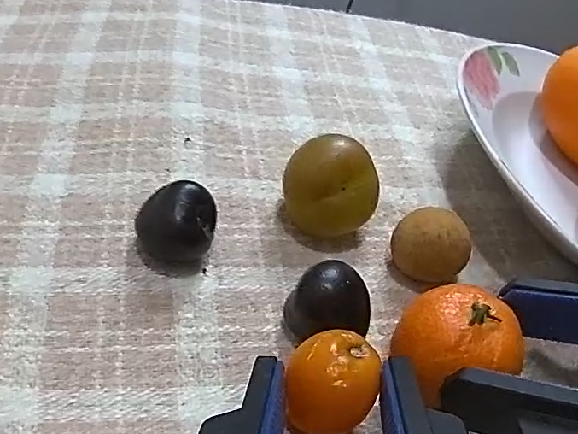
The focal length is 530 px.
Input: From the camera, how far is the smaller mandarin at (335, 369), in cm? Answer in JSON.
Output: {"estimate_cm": 11.9}
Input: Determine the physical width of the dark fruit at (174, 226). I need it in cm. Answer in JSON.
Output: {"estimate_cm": 2.4}
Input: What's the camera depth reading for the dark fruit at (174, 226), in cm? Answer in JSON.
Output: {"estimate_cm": 14.2}
